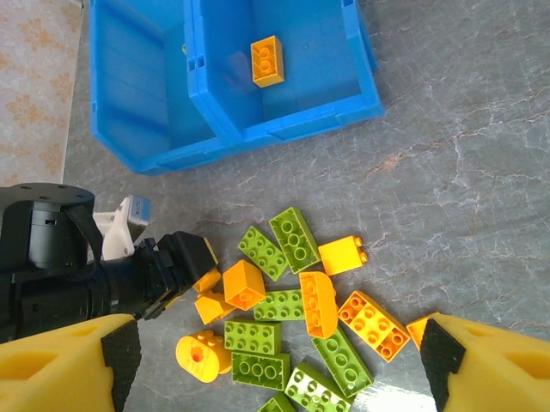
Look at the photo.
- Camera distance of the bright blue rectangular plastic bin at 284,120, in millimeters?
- 334 millimeters
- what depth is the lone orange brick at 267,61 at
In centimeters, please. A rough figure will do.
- 38 centimeters
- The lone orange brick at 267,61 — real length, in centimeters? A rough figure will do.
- 5 centimeters
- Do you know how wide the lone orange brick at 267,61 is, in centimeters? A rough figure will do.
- 4 centimeters
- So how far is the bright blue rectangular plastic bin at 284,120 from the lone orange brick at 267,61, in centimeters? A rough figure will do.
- 10 centimeters
